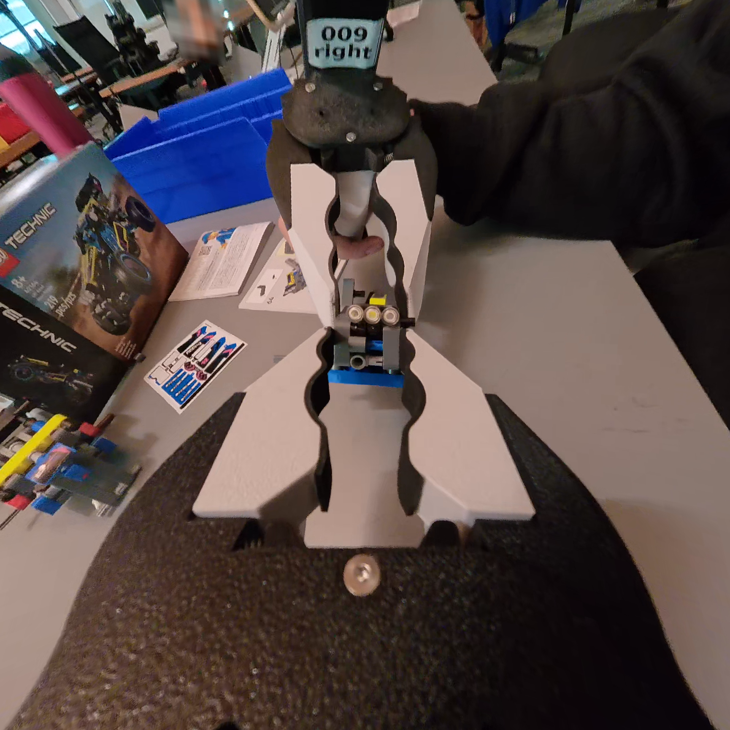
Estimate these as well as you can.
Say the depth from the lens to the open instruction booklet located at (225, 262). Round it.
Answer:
38 cm
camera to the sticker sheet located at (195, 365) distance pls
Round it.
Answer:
30 cm
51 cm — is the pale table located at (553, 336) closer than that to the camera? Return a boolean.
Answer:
True
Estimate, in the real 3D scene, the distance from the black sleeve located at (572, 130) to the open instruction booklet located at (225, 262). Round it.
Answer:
37 cm
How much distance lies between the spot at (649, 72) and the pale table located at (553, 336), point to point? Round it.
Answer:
20 cm
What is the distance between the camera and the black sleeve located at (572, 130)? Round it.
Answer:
23 cm
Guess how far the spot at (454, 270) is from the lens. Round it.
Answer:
28 cm
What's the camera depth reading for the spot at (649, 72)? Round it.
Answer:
22 cm
